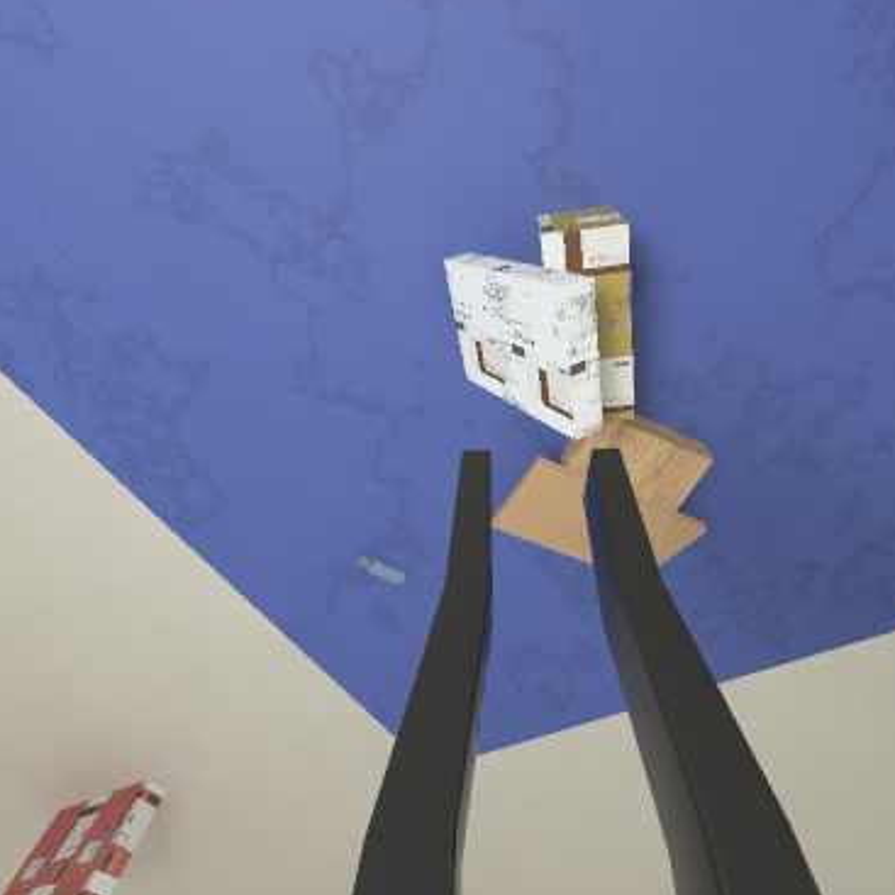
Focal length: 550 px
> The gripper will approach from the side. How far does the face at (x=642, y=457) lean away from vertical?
~90°
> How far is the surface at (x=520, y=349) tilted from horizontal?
~56°
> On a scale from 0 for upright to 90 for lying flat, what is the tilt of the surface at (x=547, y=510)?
~72°
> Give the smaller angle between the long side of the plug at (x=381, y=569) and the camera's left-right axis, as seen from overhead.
~26°
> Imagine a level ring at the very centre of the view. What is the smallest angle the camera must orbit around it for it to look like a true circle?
~32°
